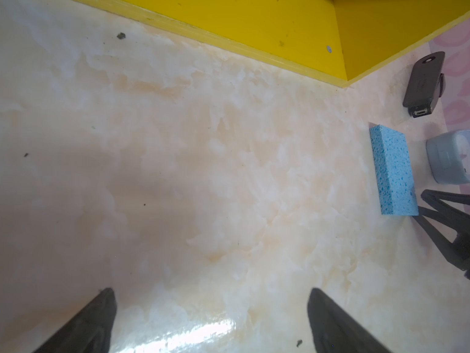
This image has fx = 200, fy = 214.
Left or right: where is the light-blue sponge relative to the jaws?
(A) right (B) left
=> A
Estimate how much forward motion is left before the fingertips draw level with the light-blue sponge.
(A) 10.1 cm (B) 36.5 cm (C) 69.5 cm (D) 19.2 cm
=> D
